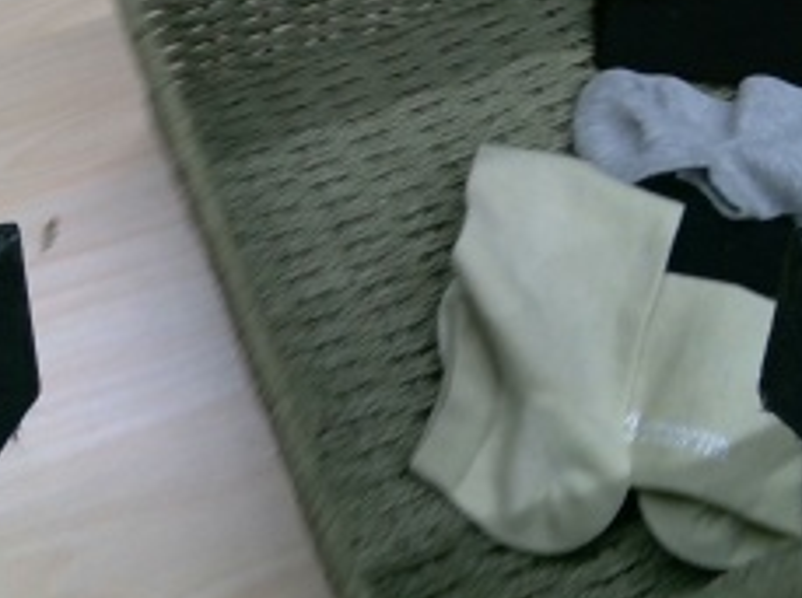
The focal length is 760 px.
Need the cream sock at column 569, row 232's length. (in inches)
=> Around 5.5in long.
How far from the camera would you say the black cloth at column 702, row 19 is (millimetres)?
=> I'd say 345mm.
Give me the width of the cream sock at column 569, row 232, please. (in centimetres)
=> I'd put it at 6.8cm.
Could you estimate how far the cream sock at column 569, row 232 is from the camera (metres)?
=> Roughly 0.277m.
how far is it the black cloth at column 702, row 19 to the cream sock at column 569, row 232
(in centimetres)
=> Roughly 14.5cm.
